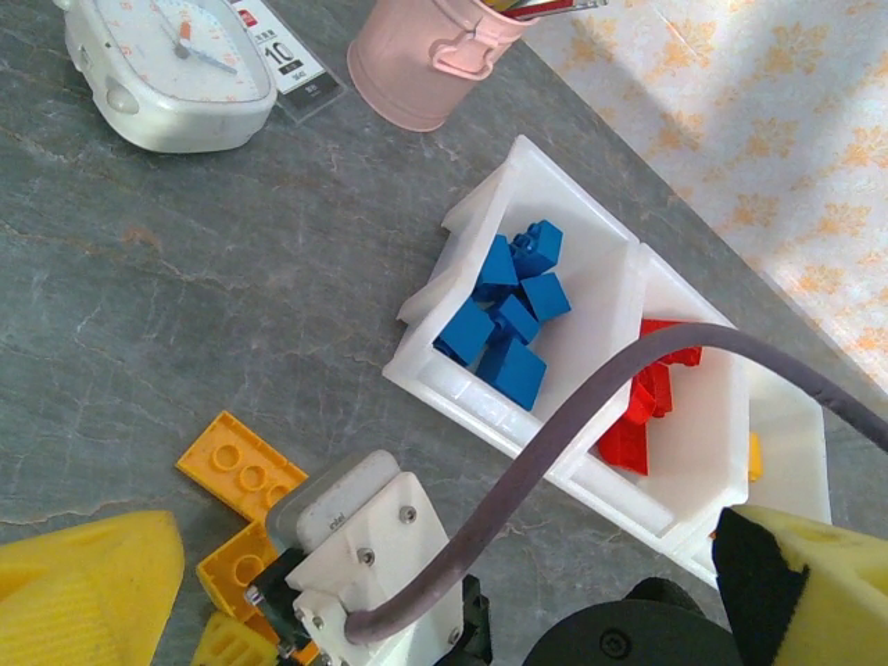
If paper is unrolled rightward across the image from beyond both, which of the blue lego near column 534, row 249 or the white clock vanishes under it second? the blue lego
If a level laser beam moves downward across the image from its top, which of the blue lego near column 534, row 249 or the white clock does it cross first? the white clock
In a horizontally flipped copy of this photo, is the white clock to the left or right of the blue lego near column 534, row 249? right
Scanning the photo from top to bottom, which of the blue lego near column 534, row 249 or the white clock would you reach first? the white clock
